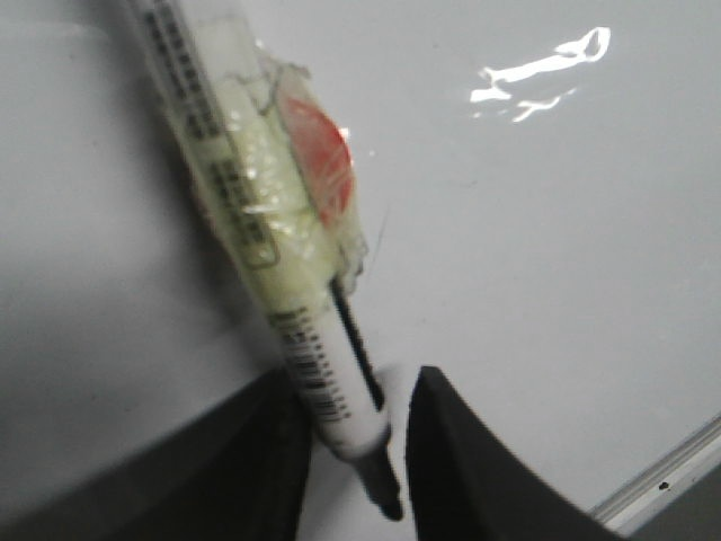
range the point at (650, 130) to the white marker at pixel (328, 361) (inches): 4.2
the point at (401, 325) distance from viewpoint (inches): 4.9
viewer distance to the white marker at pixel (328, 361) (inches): 3.5
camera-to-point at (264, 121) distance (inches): 2.8
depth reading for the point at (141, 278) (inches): 3.7
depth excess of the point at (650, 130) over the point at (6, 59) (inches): 2.5
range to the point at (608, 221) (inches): 5.7
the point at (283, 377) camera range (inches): 4.1
